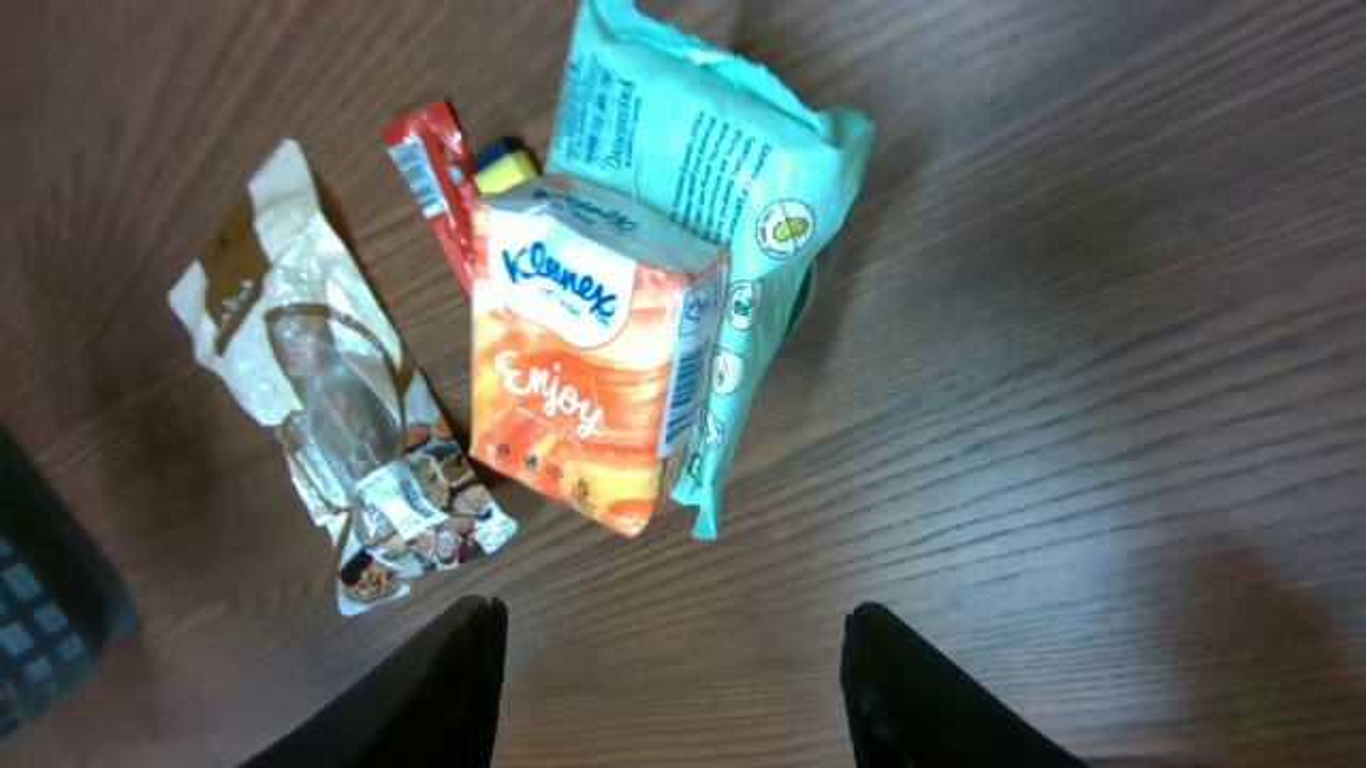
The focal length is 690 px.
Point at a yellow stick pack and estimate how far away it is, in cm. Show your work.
Position in the image: (504, 161)
Opposite edges: (474, 179), (526, 154)
Span in the image = √((526 − 474)² + (179 − 154)²) = 58 px
Real span ≈ 2.4 cm
Distance from the camera = focal length × real span / span in the image = 690 × 2.4 / 58 = 28.6 cm
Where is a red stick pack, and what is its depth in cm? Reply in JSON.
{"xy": [427, 161], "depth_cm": 29.3}
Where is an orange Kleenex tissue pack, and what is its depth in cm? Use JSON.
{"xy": [594, 353], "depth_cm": 15.4}
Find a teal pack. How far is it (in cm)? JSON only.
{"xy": [705, 148], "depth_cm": 14.3}
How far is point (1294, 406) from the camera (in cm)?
21.7
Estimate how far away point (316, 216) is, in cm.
32.3
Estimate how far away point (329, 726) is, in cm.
6.1
